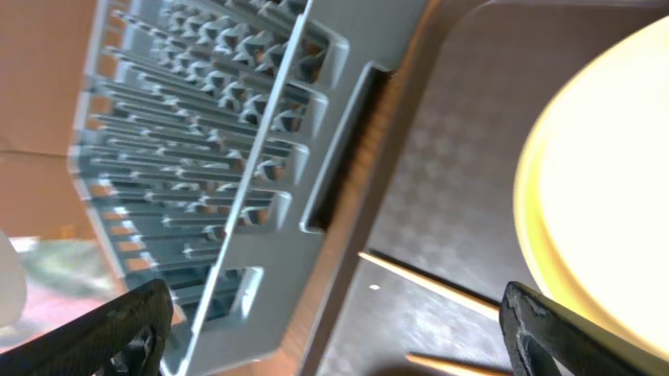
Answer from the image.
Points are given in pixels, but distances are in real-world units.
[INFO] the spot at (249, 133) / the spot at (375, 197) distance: 15.5 cm.
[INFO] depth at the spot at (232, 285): 28.4 cm.
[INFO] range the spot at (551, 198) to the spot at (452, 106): 9.0 cm.
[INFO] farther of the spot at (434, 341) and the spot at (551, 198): The spot at (434, 341).
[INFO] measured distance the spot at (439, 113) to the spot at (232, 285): 21.5 cm.
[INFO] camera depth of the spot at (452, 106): 24.2 cm.
